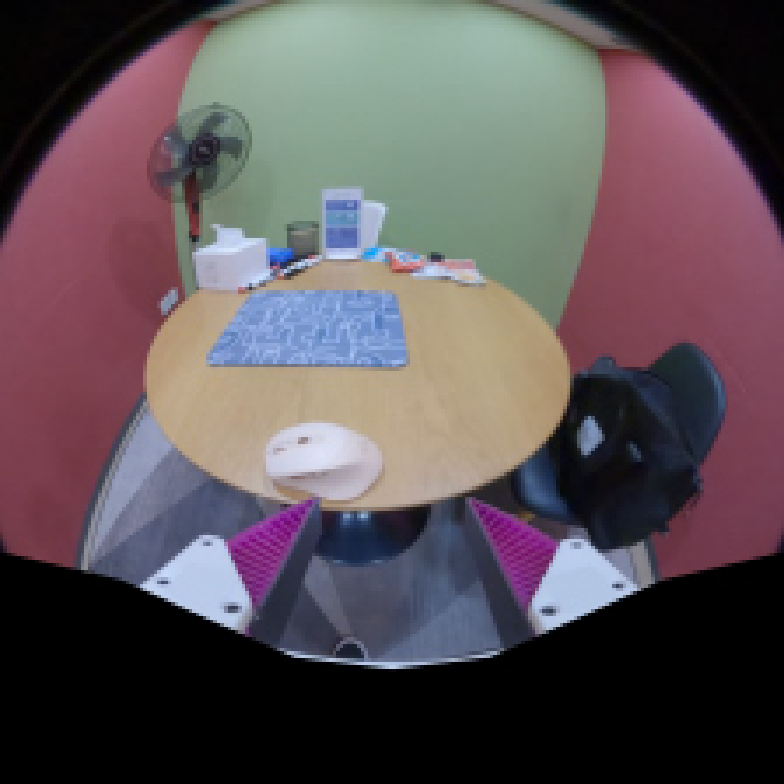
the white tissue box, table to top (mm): 92
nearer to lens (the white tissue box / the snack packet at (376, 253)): white tissue box
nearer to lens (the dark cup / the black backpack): black backpack
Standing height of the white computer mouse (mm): 44
